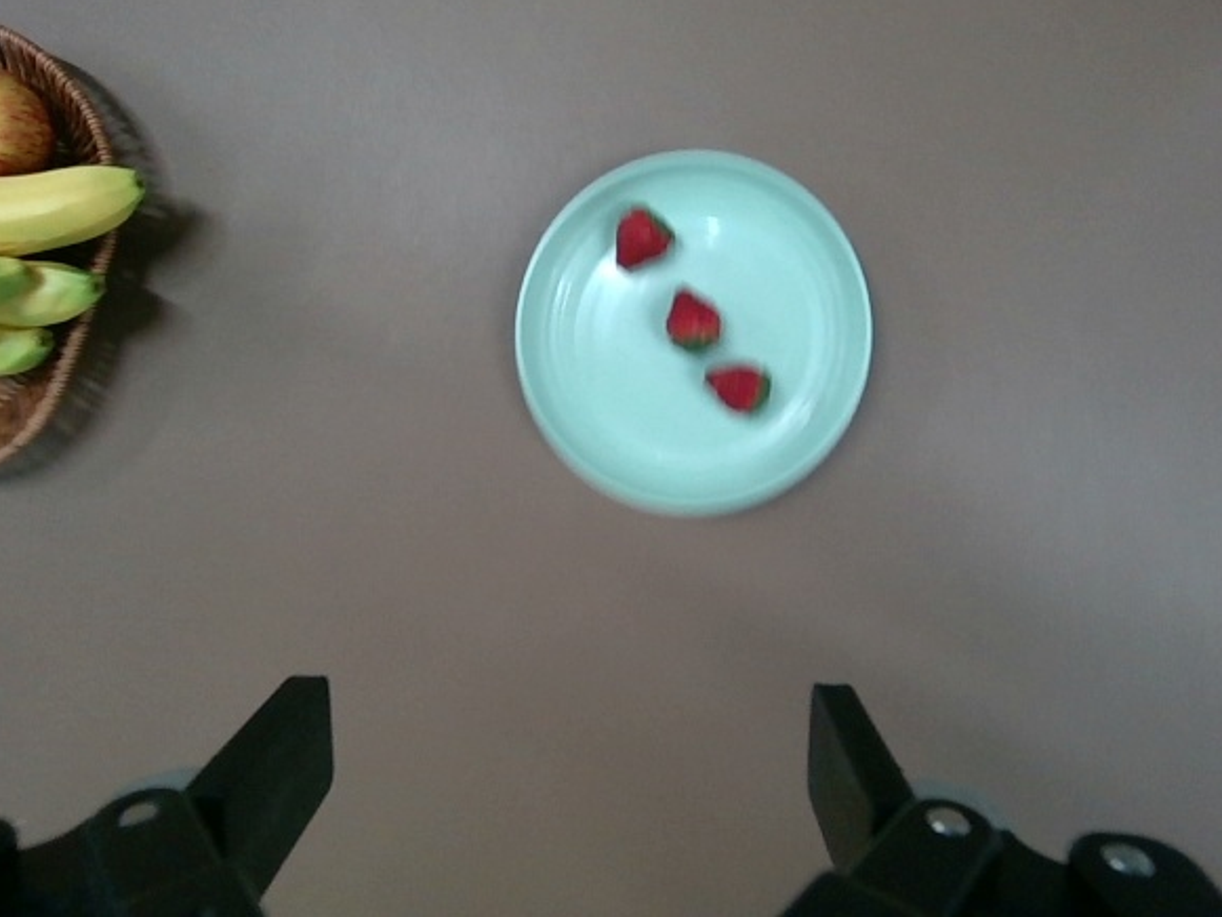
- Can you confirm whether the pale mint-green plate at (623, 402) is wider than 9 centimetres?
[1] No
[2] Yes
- 2
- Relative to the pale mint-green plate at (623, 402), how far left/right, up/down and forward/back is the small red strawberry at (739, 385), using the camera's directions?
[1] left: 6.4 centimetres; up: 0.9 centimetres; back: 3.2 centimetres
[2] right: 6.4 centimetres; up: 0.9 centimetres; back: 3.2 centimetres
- 2
